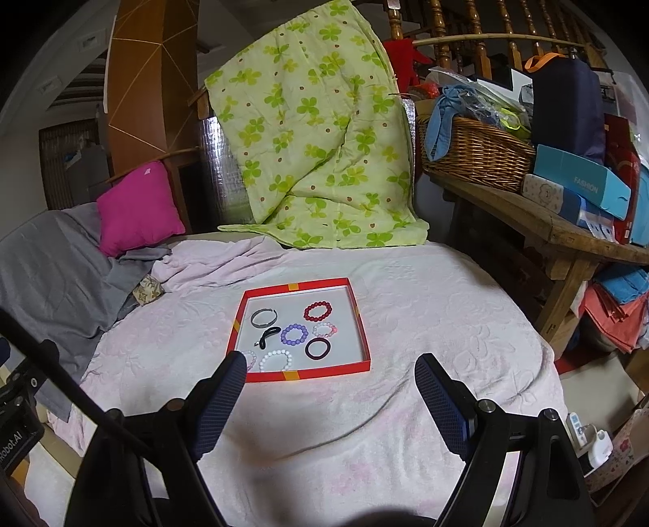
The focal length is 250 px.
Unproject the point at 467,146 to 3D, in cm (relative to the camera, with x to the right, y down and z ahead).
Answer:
(43.8, -43.9, 60.6)

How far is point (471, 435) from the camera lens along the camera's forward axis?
2.45 inches

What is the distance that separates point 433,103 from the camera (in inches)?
24.15

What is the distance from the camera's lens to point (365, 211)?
3.174 feet

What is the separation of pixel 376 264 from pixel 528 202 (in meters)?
0.514

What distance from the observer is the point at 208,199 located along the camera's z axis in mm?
1114

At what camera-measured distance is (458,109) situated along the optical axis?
55.3 centimetres

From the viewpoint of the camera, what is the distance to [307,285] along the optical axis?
2.045ft

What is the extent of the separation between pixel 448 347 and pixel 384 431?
225mm

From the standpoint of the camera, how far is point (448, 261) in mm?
742

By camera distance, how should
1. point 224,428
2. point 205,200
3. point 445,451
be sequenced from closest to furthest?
point 445,451, point 224,428, point 205,200

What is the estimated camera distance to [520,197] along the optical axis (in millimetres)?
557

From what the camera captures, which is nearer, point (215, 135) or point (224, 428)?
point (224, 428)

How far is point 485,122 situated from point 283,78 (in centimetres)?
82.8

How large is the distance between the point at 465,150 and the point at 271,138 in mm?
772

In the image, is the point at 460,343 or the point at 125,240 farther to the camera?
the point at 125,240

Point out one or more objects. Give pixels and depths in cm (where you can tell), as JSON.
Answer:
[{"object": "green clover quilt", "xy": [316, 154], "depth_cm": 93.4}, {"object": "wicker basket", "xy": [475, 150], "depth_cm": 60.0}, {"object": "dark ring", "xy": [317, 349]}, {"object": "wooden bench", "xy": [548, 227]}, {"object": "black clip", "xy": [262, 343], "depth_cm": 48.7}, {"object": "red-rimmed tray", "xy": [357, 325], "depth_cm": 51.7}]

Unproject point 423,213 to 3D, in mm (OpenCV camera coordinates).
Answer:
(472, -359, 1144)
